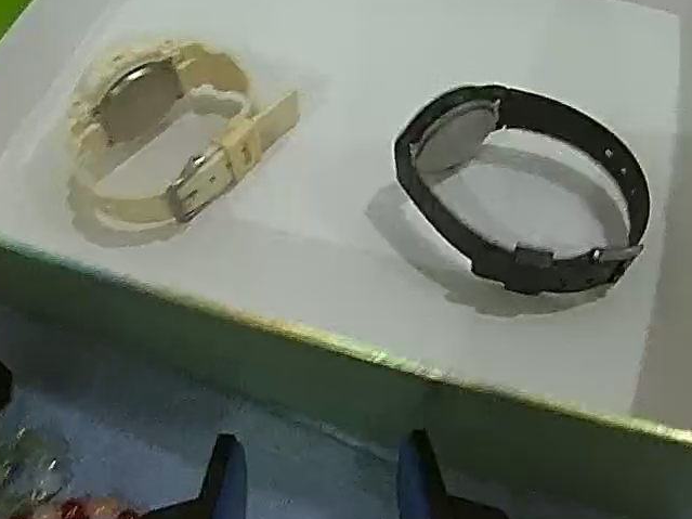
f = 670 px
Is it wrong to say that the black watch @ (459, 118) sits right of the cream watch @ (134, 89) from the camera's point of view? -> no
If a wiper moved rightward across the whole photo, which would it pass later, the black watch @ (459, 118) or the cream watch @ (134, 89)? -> the black watch
